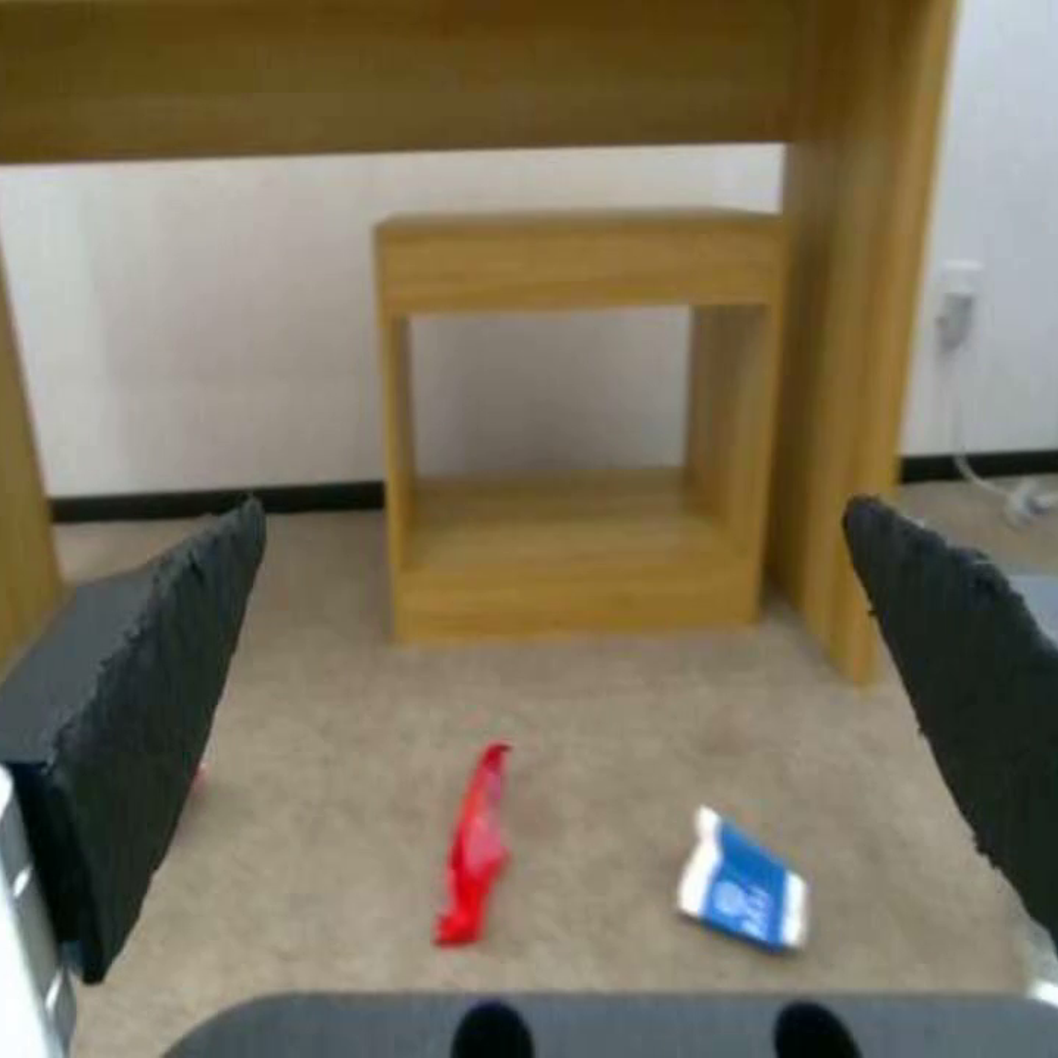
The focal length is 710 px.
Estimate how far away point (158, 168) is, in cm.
135.6
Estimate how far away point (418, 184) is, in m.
1.39
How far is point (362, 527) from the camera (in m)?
1.47
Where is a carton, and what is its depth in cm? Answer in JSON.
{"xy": [742, 896], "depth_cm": 66.9}
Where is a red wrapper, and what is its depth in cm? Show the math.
Pixel: (471, 845)
Endpoints: (452, 840), (508, 853)
Size in pixels = sqrt((508 - 452)^2 + (853 - 840)^2) = 57 px
Actual size ≈ 6.1 cm
Distance from the camera = focal length * actual size / size in pixels = 710 * 6.1 / 57 = 76.0 cm
